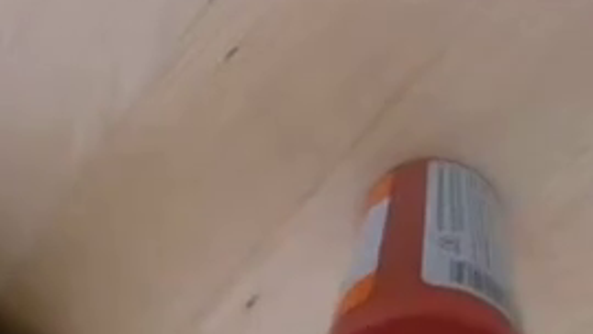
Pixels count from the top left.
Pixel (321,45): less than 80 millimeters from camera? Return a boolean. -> false
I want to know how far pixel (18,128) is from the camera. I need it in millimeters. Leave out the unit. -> 185
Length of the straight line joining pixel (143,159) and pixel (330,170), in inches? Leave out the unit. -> 1.8
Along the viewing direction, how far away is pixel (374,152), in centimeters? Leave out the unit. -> 17.1
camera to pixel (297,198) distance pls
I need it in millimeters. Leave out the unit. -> 178
